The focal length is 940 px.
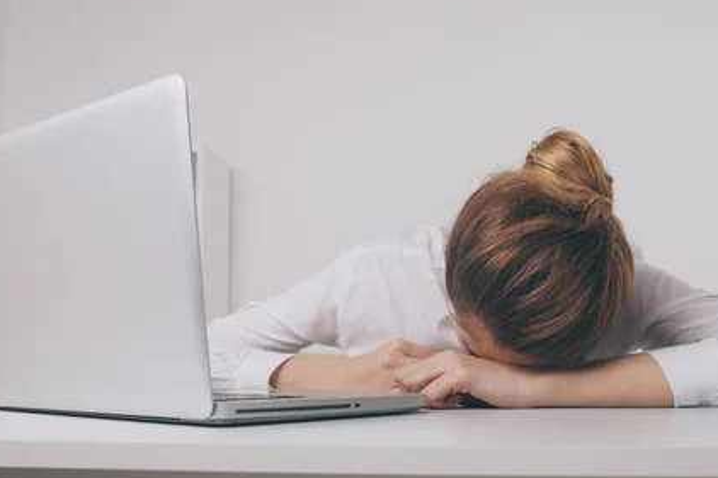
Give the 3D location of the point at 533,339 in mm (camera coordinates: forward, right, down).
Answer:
(1228, 228, 131)

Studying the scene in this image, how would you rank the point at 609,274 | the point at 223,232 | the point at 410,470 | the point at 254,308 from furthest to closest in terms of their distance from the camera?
the point at 223,232
the point at 254,308
the point at 609,274
the point at 410,470

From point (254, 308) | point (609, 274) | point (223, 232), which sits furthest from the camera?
point (223, 232)

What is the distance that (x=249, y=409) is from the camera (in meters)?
0.73

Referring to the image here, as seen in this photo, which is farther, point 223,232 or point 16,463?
point 223,232

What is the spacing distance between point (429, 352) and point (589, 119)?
5.93 feet

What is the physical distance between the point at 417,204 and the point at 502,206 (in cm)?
182

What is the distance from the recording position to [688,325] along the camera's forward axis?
4.83 feet

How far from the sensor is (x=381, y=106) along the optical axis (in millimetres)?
3096

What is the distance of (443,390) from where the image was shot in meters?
1.15

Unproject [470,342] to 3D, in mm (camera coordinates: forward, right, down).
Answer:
(1350, 160, 149)

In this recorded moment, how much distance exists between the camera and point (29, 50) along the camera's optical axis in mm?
3280

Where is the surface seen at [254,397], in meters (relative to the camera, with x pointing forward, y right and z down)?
(0.83, -0.09, 0.14)

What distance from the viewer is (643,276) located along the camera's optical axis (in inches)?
60.2

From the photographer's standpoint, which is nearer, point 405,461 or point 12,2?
point 405,461

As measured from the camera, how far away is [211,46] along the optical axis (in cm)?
320

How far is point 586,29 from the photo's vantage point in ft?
10.0

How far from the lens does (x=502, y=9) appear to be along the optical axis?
10.2 feet

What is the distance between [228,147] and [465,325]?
1976 millimetres

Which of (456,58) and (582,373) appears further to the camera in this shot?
(456,58)

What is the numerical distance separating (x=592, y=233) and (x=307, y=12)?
7.09 ft

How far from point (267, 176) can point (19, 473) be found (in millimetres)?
2389

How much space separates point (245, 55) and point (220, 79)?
4.7 inches
